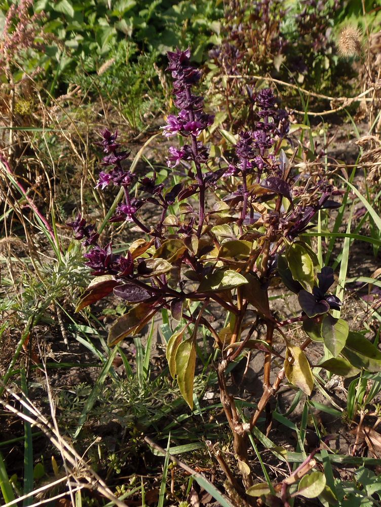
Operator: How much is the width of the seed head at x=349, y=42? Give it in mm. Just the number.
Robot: 29
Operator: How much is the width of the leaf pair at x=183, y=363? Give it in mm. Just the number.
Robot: 22
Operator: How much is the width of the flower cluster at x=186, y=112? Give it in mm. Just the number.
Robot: 35
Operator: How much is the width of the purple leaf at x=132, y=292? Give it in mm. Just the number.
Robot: 15
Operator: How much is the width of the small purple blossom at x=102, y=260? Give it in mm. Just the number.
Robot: 26
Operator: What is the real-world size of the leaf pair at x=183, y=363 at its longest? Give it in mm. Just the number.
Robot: 64
